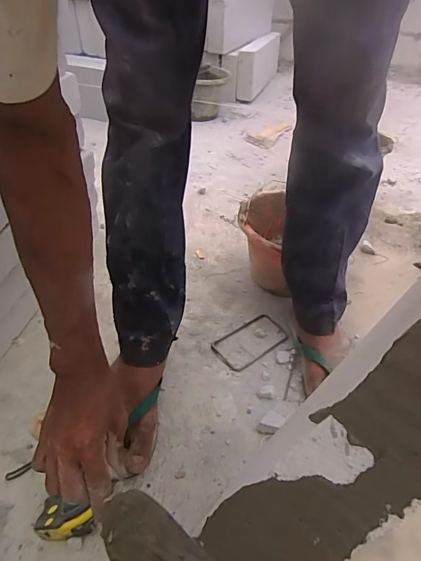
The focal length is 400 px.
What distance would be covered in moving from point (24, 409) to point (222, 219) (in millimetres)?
684

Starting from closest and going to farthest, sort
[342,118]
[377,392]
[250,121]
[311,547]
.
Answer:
[377,392] < [311,547] < [342,118] < [250,121]

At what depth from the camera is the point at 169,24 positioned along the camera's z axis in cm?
43.3

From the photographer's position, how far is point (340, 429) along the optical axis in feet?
0.816

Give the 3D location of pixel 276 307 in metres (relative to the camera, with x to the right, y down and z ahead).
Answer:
(0.137, 0.057, 0.833)

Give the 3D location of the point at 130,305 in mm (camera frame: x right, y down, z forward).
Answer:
(-119, 38, 597)

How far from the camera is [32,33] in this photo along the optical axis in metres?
0.260

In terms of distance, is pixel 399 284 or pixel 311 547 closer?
pixel 311 547

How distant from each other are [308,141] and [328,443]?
1.397ft

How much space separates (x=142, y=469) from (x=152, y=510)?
222mm

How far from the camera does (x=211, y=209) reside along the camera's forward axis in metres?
1.150

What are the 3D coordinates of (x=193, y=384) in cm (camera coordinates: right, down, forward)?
(-3.1, 18.4, 70.3)

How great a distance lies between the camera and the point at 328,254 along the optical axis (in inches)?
24.63

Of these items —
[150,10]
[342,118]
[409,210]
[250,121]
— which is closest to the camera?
[150,10]

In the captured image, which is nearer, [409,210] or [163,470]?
[163,470]

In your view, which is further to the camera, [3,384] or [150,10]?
[3,384]

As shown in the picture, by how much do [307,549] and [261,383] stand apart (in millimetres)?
421

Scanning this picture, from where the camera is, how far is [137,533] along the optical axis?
37.3 centimetres

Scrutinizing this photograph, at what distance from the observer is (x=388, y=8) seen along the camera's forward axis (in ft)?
1.406

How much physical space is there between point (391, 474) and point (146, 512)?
0.233 meters

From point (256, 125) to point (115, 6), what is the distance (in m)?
1.318

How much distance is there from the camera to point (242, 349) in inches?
30.14

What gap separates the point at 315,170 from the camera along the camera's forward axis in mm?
565
